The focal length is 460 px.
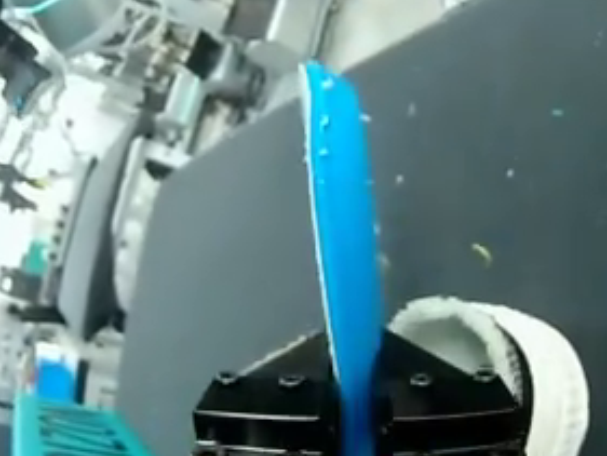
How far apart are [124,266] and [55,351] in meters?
0.579

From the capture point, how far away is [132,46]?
133.86 inches

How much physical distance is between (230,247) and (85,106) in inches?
170.63

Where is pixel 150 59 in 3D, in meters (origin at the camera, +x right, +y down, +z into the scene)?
(-1.334, -1.384, 3.542)

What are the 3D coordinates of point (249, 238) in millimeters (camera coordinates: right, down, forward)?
(-46, 10, 385)

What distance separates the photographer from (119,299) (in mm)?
1221

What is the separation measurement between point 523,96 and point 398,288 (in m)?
0.114

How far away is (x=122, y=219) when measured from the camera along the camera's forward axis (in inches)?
48.48

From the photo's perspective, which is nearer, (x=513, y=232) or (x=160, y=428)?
(x=513, y=232)

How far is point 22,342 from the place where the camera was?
14.235 feet

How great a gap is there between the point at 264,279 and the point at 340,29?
1838 millimetres

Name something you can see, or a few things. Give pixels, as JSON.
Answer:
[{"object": "shoe", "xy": [541, 387]}]

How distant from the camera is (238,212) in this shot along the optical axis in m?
0.419

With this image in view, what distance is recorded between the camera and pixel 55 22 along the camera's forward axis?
382mm

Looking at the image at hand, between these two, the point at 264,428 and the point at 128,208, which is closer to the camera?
the point at 264,428

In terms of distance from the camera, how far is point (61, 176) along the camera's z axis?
157.51 inches

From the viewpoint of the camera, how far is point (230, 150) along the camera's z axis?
490 millimetres

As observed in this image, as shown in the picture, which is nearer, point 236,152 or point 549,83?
point 549,83
